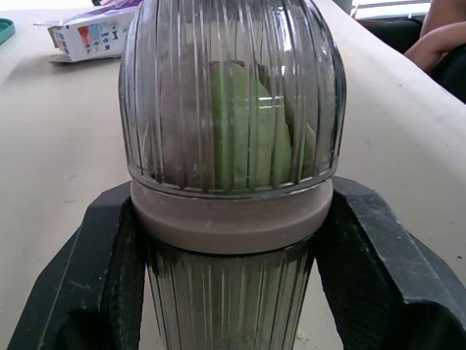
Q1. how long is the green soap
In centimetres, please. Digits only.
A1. 1.9

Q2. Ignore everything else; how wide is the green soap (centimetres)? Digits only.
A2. 1.2

